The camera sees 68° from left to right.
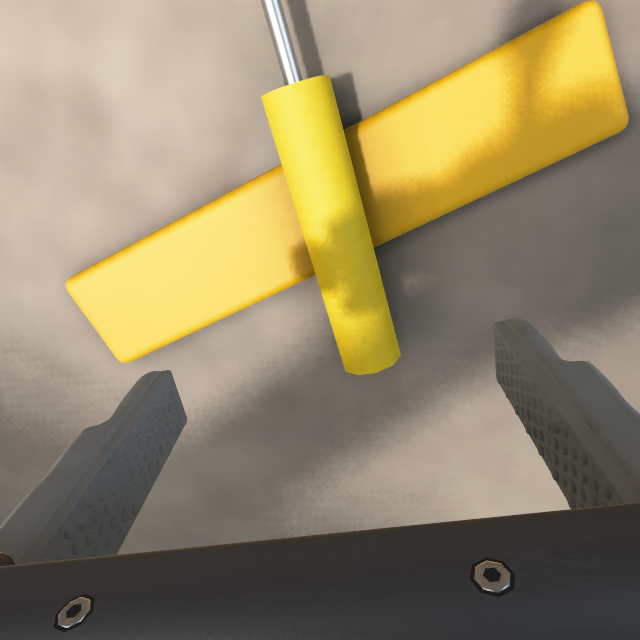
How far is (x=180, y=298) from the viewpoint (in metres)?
0.267

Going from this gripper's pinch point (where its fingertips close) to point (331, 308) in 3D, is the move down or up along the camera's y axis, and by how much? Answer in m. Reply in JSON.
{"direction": "up", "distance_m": 0.023}

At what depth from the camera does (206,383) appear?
30.2 centimetres

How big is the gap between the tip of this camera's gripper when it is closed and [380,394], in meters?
0.153

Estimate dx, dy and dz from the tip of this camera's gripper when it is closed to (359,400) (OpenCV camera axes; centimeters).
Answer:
(2.1, 3.4, 14.9)

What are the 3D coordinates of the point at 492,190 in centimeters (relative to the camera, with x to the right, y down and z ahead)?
(8.6, -6.4, 23.7)

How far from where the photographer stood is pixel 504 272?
263 millimetres

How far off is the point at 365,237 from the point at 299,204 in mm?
34

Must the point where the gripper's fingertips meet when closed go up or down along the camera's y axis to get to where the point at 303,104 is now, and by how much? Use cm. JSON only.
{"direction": "up", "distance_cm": 10.6}

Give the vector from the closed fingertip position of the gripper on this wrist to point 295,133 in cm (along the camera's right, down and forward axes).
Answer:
(-1.4, -9.6, 5.0)

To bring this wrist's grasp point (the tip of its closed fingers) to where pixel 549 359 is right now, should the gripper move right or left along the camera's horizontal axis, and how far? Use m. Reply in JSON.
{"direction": "right", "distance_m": 0.052}

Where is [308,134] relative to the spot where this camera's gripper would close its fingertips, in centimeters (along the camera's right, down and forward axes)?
(-0.8, -9.5, 4.9)

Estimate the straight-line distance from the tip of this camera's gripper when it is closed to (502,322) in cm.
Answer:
5.4

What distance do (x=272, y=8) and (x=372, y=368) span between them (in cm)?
16.5

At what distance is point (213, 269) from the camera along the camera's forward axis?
25.9cm

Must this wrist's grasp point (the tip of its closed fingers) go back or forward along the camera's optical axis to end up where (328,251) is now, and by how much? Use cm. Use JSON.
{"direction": "forward", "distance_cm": 6.9}

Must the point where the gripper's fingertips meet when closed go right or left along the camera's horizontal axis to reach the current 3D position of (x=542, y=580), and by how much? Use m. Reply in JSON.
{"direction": "right", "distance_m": 0.021}

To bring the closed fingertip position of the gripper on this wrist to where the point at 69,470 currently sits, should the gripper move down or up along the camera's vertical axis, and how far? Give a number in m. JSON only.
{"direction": "down", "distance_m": 0.018}

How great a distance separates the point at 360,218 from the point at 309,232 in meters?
0.024

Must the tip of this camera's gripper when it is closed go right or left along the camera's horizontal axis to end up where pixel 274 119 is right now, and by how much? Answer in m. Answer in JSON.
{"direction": "left", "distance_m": 0.023}
